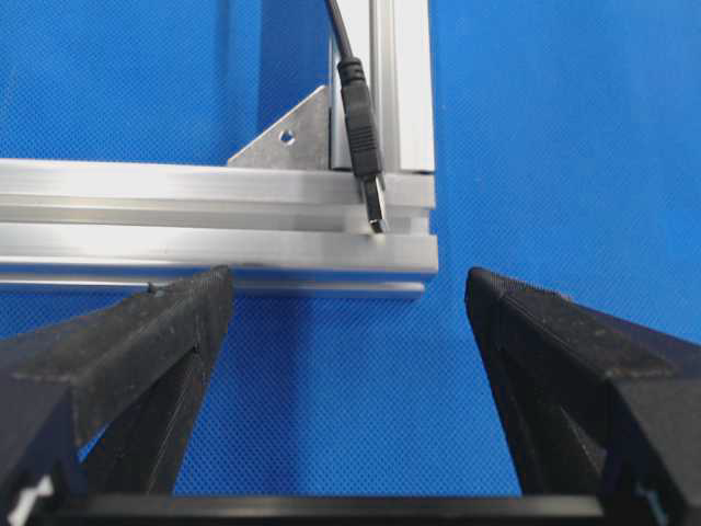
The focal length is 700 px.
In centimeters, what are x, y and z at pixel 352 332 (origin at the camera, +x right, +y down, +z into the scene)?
(0.4, 2.2, 20.8)

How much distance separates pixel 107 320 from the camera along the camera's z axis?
107mm

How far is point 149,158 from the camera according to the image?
0.720ft

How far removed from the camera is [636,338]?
3.91 inches

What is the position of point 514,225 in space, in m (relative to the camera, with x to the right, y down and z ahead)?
(0.057, -0.011, 0.226)

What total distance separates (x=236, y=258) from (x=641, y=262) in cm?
13.2

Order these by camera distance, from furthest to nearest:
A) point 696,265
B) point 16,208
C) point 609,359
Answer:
point 696,265 > point 16,208 > point 609,359

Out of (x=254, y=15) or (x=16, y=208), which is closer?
(x=16, y=208)

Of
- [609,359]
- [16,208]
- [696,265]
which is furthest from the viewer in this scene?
[696,265]

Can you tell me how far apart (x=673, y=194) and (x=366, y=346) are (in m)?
0.120

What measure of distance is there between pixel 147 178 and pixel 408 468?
111mm

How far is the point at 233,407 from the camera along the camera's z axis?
0.647ft

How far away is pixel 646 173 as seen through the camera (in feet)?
0.783

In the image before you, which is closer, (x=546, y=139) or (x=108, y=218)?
(x=108, y=218)

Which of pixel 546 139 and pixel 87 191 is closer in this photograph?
pixel 87 191

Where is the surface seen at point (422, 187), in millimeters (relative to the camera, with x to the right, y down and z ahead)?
(25, -21, 204)

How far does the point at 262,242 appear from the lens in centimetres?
19.6

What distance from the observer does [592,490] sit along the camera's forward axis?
0.107 metres

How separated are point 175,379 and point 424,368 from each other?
0.095 metres

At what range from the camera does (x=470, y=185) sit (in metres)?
0.229

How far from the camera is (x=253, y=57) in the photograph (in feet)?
0.773

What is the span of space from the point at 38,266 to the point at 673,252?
197 millimetres

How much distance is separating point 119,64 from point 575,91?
6.18 inches
